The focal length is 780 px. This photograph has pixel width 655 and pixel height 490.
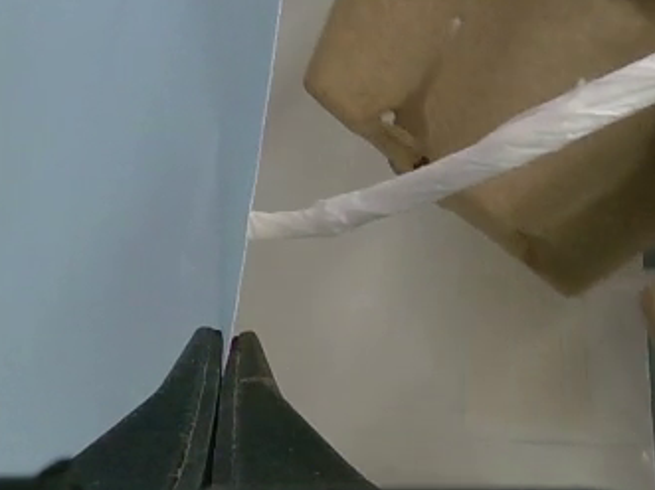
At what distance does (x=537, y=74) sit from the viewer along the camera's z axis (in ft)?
0.546

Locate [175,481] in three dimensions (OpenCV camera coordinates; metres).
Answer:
(-0.016, 0.024, 0.078)

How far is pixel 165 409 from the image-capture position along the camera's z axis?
10.1cm

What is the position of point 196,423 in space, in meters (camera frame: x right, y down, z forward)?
(-0.017, 0.023, 0.096)

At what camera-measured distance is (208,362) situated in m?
0.123

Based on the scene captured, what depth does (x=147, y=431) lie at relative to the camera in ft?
0.306

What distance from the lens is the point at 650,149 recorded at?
151mm

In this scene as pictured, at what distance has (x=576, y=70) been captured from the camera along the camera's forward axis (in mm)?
161

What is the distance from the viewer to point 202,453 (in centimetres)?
8.7

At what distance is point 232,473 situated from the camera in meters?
0.081

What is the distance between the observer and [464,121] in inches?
6.92
